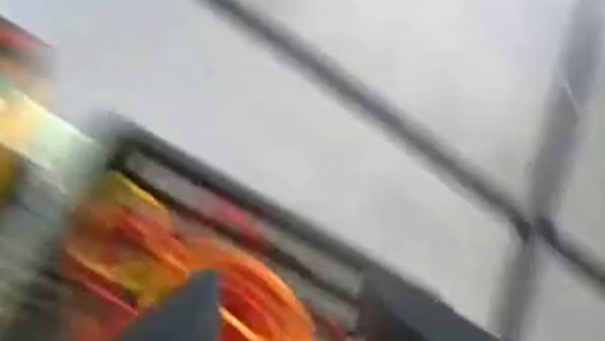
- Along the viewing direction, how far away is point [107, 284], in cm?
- Maybe 24.1 centimetres.
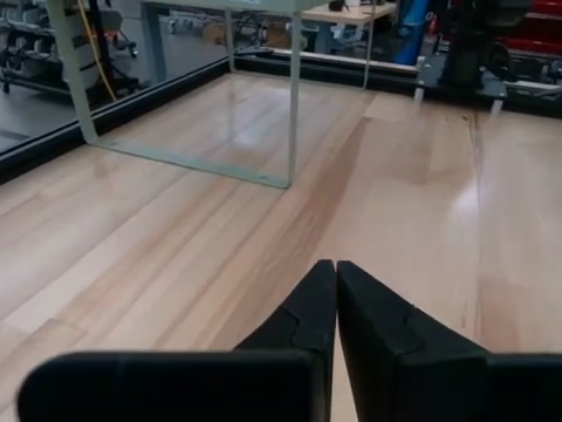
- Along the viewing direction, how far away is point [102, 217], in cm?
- Maybe 29.9 centimetres.
